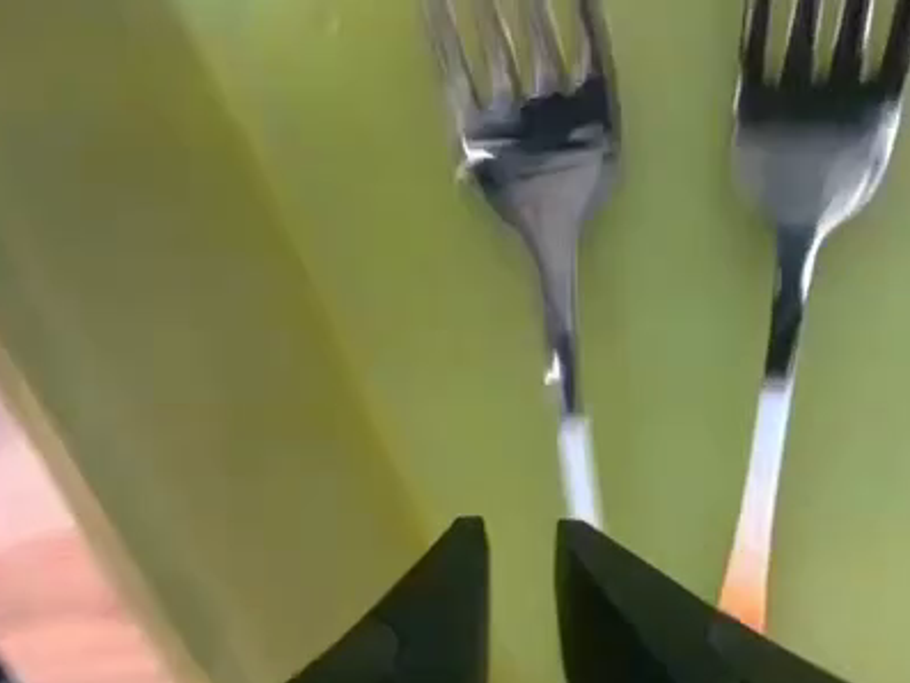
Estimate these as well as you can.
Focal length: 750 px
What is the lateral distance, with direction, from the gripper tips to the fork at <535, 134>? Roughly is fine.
That's 2 mm to the right.
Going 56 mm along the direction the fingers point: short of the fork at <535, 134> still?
No.
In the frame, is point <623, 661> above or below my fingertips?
In the frame, point <623, 661> is below the fingertips.
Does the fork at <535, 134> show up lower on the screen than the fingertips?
No.
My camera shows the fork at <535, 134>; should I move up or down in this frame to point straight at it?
Go up.
